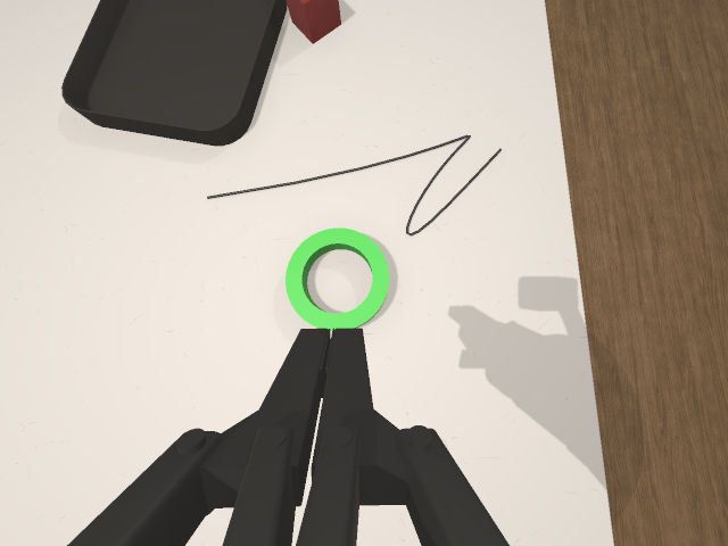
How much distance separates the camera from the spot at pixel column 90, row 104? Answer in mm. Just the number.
390

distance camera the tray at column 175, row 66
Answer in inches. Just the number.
15.5

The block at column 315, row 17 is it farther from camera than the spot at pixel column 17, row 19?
no

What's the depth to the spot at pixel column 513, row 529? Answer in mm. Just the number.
277

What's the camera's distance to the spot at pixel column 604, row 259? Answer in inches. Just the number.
46.6

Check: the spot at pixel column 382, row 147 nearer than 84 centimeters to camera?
yes

